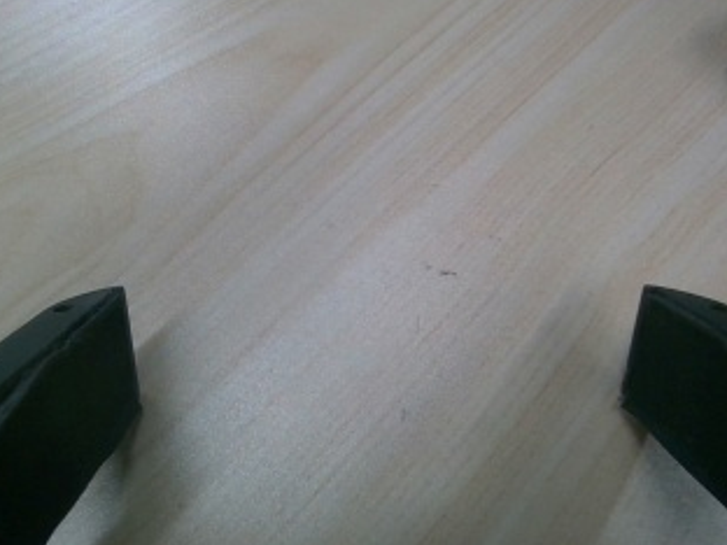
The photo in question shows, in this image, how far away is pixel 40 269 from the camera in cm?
10.4

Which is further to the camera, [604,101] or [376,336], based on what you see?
[604,101]

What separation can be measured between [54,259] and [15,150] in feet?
0.11

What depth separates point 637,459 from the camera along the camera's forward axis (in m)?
0.10

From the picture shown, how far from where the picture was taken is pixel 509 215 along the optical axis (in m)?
0.12

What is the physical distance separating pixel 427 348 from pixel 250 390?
3.6cm

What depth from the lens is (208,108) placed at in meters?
0.13

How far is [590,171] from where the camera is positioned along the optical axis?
0.13 m

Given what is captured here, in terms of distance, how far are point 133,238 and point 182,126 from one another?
33 millimetres

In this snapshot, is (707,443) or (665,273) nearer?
(707,443)

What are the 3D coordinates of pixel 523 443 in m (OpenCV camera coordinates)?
(0.030, 0.032, 0.097)

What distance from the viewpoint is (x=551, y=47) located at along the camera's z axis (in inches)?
5.79

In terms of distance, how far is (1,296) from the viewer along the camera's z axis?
0.10 metres

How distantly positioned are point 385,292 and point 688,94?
0.340 feet

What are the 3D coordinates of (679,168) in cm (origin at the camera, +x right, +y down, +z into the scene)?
(7.8, -2.6, 13.0)

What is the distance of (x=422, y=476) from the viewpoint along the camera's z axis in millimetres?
92

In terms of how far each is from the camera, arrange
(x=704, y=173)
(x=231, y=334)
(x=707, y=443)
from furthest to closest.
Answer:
(x=704, y=173) > (x=231, y=334) > (x=707, y=443)

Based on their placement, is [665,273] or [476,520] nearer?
[476,520]

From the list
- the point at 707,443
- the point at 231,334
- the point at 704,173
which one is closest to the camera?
the point at 707,443

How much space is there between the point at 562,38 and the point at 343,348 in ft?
0.37

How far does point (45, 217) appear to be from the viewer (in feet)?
0.36

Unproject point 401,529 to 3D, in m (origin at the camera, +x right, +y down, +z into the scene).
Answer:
(0.007, 0.045, 0.088)

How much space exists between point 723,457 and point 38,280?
12.3 centimetres
